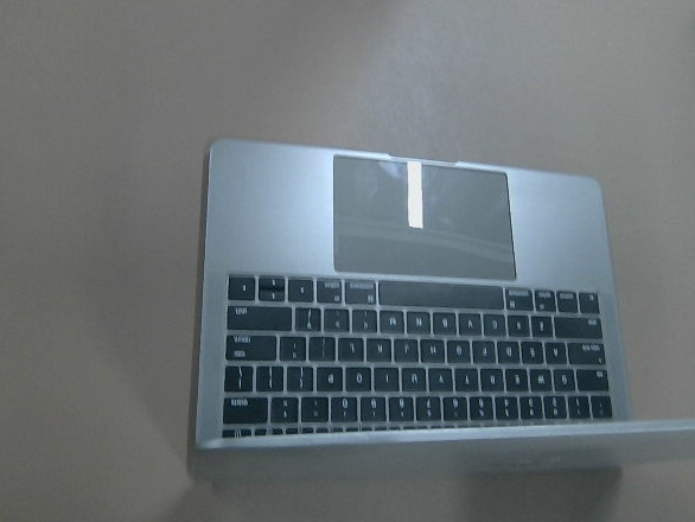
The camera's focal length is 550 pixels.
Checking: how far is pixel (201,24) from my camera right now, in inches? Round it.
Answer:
16 inches
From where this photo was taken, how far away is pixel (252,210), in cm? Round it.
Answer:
37 centimeters
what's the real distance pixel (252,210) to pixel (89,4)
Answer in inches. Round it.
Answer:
7 inches
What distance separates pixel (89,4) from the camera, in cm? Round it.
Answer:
38 centimeters
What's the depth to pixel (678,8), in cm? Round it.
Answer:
53 centimeters
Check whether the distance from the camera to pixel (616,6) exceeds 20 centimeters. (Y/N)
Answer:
Y
